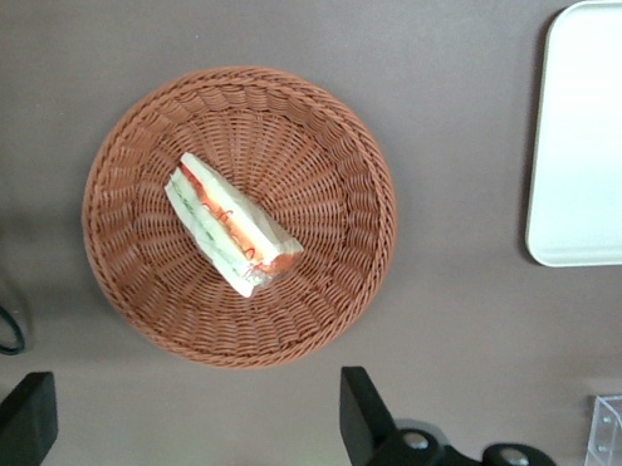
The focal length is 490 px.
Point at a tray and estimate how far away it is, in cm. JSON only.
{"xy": [596, 133], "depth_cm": 48.9}
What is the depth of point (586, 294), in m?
0.536
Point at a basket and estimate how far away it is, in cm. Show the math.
Location: (125, 283)
Edges: (100, 287), (378, 148)
Size in pixels = √((378 - 100)² + (287 - 148)²) = 311 px
Physical size ≈ 29.2 cm
Depth = focal length · physical size / size in pixels = 490 · 29.2 / 311 = 46.0 cm
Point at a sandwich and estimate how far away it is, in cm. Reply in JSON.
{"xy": [229, 224], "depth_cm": 41.1}
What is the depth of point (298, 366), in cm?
55.2
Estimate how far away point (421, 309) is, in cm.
53.8
